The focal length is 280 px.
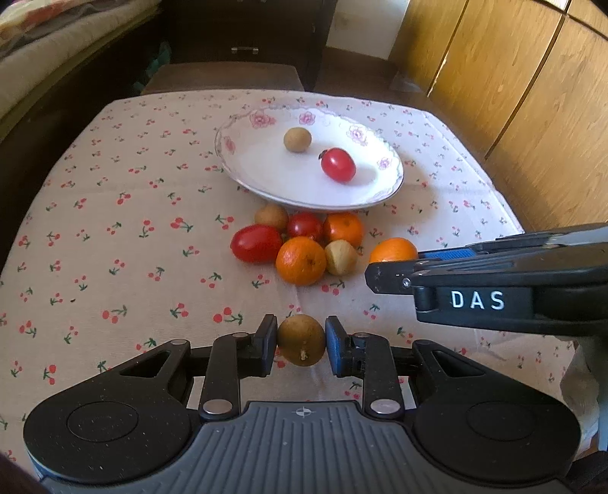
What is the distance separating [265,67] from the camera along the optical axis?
46.2cm

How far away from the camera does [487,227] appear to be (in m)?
0.291

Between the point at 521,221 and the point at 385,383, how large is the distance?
0.825 m

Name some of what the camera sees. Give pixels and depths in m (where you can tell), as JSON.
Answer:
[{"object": "white flowered plate", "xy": [243, 179]}, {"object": "brown round fruit", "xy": [301, 336], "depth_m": 0.135}, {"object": "small brown fruit", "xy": [298, 139], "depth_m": 0.275}, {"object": "cherry tomato", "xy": [338, 164], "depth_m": 0.253}, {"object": "wooden cabinet", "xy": [532, 113]}]

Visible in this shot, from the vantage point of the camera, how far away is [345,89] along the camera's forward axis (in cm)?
105.2

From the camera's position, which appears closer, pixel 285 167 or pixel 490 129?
pixel 285 167

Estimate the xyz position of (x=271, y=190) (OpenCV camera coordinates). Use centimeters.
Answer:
(-2.8, -5.8, 24.7)

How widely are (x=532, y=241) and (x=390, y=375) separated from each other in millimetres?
130

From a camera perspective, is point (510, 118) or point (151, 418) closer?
point (151, 418)

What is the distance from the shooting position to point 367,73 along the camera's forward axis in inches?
47.95

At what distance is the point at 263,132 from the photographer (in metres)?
0.293

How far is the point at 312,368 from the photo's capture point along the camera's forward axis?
0.562ft

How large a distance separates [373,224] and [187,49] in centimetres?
91.4

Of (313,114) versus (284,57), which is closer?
(313,114)

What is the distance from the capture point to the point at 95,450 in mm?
37

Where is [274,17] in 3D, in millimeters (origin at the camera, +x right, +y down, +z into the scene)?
(-91, -774, 674)

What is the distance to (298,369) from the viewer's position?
170 mm

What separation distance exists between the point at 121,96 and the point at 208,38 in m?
0.442
